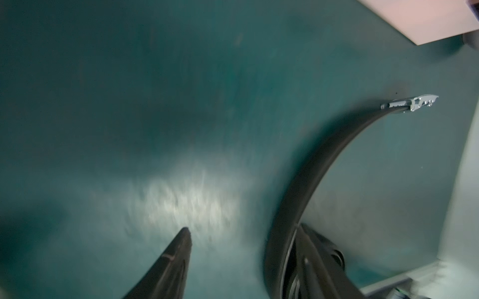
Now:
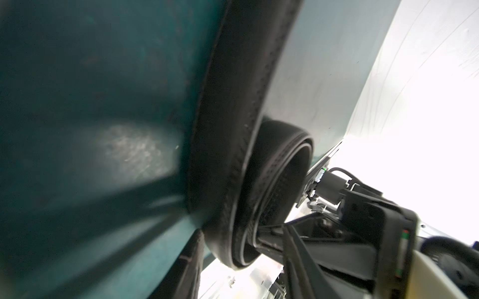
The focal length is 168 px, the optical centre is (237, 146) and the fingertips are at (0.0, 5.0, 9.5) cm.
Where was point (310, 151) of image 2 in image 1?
[340, 260]
